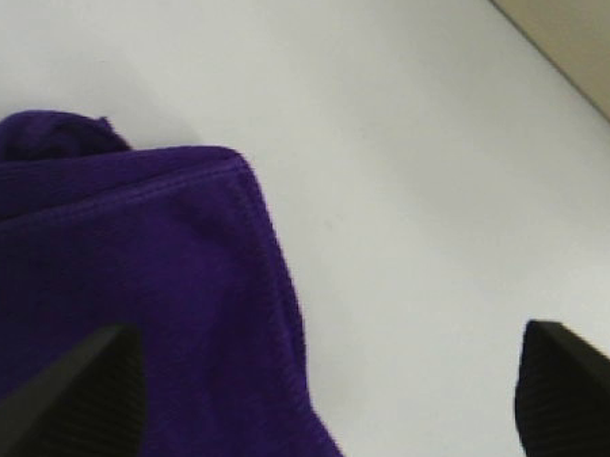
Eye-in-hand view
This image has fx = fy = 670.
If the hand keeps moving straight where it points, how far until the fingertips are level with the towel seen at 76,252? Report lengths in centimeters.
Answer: 10.2 centimeters
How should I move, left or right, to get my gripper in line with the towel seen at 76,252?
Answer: left
